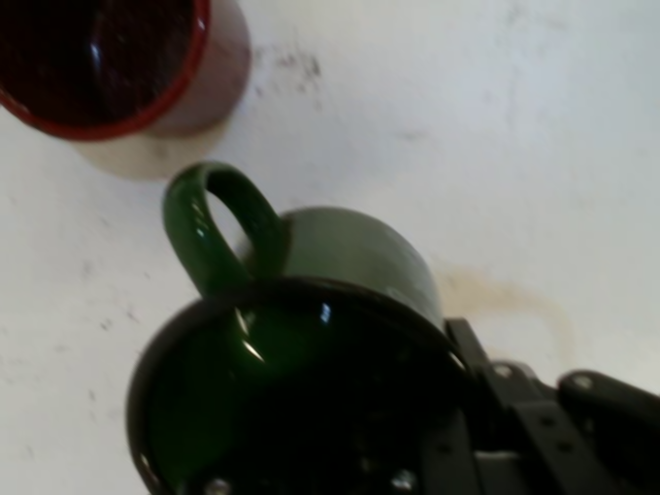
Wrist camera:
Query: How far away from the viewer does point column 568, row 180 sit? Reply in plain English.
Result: 30.4 centimeters.
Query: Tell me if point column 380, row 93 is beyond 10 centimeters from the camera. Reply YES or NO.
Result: YES
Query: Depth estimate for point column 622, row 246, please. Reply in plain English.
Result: It's roughly 30.5 centimeters from the lens.
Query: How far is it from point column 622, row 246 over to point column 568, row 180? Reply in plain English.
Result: Close to 4.1 centimeters.
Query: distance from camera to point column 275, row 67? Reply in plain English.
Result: Close to 31.5 centimeters.
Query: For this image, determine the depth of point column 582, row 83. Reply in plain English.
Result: Estimated at 29.9 centimeters.
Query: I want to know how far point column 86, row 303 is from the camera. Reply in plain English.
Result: That's 34.2 centimeters.
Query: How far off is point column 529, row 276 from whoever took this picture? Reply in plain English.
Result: About 31.2 centimeters.
